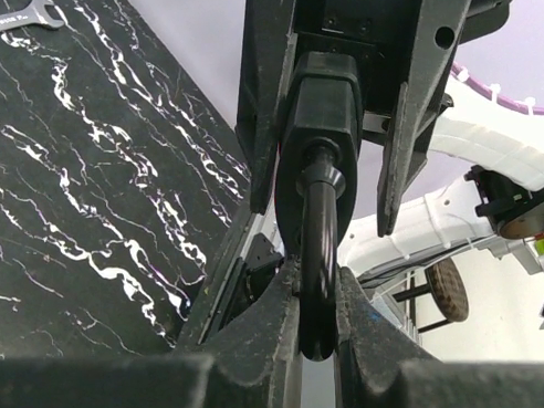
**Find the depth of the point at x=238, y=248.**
0.697 meters

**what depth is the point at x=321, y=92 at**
0.160 meters

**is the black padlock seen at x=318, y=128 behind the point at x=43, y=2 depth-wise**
no

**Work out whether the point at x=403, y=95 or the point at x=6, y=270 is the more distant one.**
the point at x=6, y=270

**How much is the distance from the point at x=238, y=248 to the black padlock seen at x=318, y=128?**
0.562 meters

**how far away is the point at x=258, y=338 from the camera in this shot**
0.086 meters

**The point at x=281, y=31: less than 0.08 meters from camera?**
no

